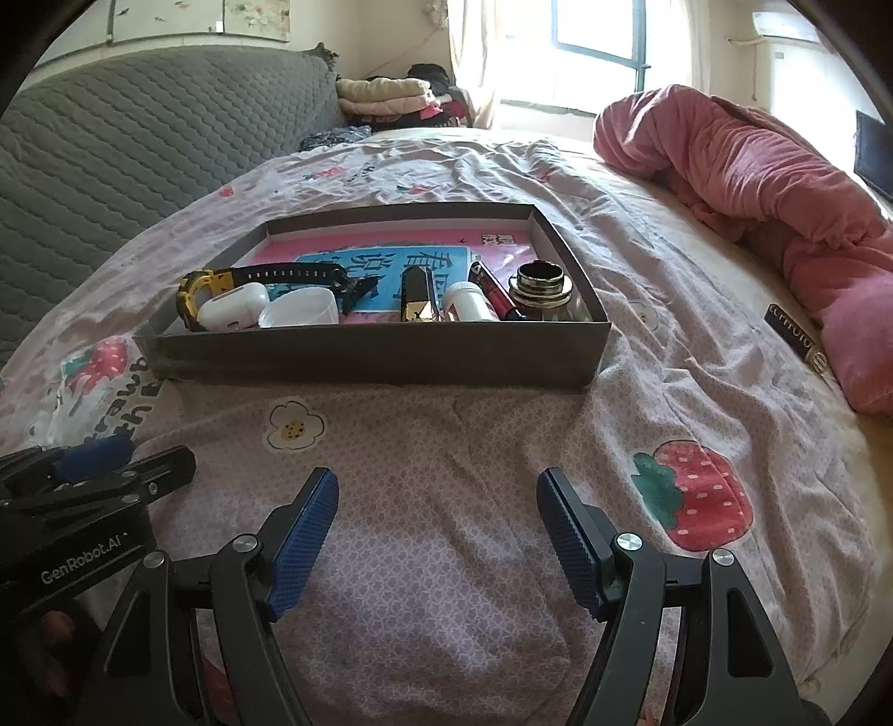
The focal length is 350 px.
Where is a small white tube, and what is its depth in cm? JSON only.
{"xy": [472, 305], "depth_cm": 16.9}
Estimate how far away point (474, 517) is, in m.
0.130
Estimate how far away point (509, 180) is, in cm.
51.9
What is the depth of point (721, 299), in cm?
24.6
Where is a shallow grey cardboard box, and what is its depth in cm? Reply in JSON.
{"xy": [369, 355], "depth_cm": 16.7}
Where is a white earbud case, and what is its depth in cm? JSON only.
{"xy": [232, 310], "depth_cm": 20.4}
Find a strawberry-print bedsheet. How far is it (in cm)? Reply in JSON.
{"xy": [692, 492], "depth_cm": 11.9}
